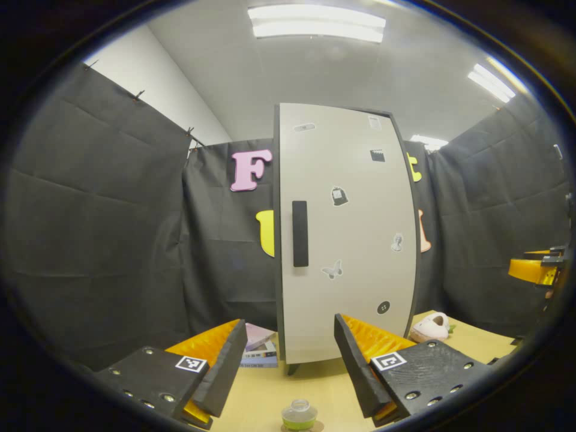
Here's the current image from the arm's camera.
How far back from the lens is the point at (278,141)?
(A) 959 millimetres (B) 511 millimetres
B
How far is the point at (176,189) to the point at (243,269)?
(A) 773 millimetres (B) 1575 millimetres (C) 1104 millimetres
A
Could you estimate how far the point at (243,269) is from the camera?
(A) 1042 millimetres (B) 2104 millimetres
A
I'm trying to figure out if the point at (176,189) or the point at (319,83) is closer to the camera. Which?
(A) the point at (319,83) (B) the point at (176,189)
B
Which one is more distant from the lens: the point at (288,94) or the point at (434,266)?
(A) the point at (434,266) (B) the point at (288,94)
B
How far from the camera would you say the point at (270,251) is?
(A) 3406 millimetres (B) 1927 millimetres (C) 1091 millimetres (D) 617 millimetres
C
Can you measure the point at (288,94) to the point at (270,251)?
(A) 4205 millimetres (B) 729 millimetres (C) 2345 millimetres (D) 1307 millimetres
C
